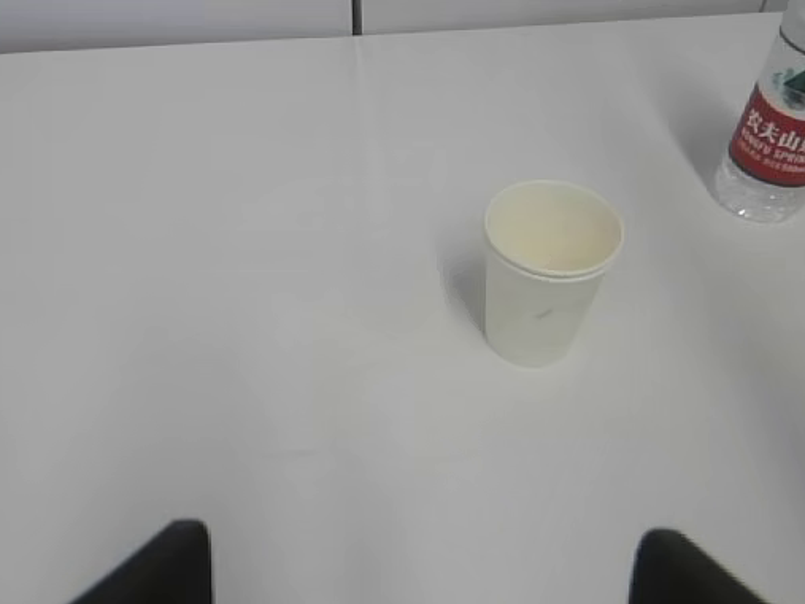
[INFO] fingertips to the cup: 32.8 cm
